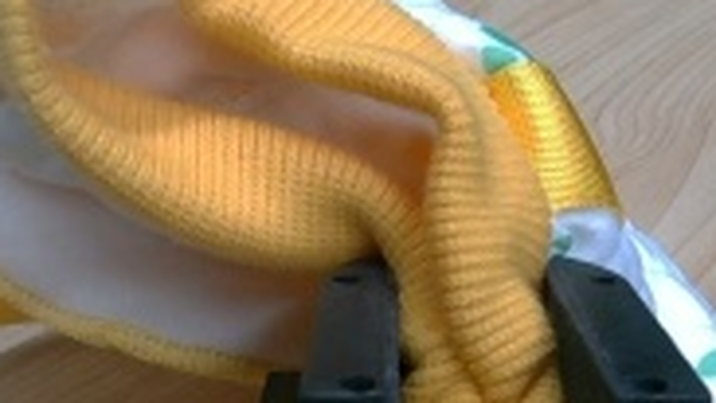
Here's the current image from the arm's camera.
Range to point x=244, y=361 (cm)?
The depth is 13.3 centimetres.
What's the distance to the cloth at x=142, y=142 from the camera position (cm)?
Around 10.2 centimetres.
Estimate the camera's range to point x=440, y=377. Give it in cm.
The depth is 9.5 centimetres.
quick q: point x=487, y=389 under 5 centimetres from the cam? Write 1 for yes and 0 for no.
0
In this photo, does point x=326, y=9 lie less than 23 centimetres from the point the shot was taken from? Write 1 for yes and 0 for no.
1
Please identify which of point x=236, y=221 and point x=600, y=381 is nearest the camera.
Looks like point x=600, y=381.
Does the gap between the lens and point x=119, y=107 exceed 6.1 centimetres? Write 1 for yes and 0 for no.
1
